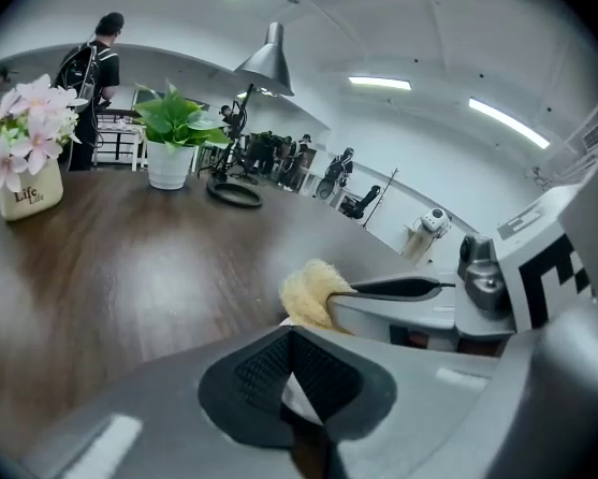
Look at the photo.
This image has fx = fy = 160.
1. Tell me the distance from the camera to the point at column 236, row 229.
~26 centimeters
2. So which is further, the scrubber at column 310, row 292 or the point at column 227, row 347?
the scrubber at column 310, row 292
3. How much distance separates the camera from the point at column 394, row 285?
~13 centimeters
